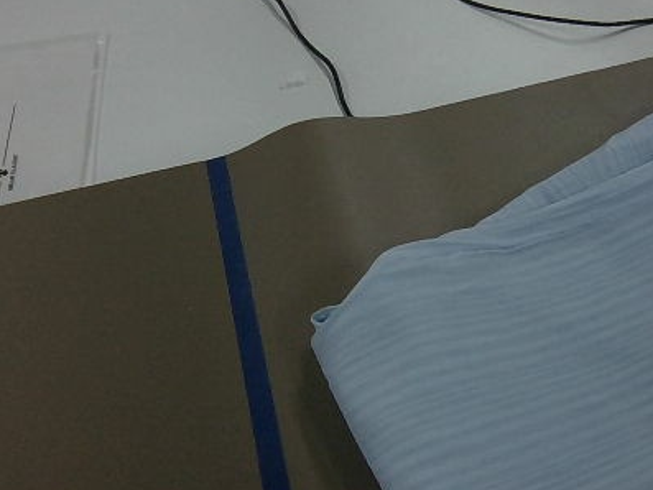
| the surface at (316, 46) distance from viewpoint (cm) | 58.6 |
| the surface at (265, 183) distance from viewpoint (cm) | 37.7 |
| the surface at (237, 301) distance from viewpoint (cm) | 34.2 |
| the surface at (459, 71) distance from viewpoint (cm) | 55.6 |
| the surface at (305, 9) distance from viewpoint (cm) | 61.3 |
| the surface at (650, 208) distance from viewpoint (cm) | 34.6 |
